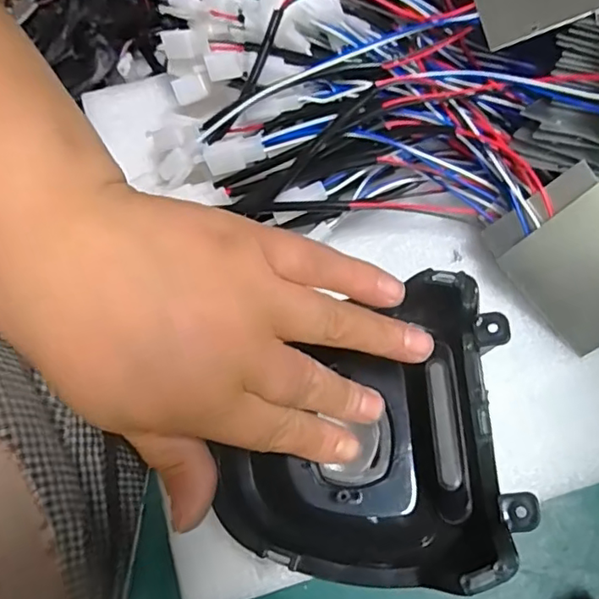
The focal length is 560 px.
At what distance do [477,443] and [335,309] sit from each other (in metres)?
0.093

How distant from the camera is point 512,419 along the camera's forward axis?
0.268 meters

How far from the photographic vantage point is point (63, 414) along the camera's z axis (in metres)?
0.288

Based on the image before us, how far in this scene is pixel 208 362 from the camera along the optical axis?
0.639 feet

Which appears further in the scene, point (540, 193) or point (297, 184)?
point (297, 184)

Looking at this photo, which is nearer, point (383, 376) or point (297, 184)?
point (383, 376)

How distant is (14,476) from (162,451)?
59 mm

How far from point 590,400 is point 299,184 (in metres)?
0.187

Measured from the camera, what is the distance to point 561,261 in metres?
0.265

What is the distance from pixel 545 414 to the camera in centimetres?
26.8

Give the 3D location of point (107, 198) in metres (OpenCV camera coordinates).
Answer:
(-0.064, -0.034, 0.206)

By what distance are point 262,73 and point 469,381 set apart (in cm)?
19.0

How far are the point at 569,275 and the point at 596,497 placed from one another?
115 millimetres

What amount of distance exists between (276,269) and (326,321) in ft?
0.087

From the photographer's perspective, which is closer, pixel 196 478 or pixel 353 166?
pixel 196 478

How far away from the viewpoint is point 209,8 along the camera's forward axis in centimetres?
35.7

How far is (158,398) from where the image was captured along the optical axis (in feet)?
0.632

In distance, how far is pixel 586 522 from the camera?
260 millimetres

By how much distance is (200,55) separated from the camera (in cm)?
32.4

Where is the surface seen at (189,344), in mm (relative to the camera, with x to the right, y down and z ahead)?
(-36, 16, 191)

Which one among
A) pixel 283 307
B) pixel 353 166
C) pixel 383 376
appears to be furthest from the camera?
pixel 353 166

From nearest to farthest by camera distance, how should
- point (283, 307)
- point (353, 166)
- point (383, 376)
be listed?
point (283, 307) → point (383, 376) → point (353, 166)

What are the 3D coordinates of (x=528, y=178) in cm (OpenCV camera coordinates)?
(11.2, -5.9, 26.6)
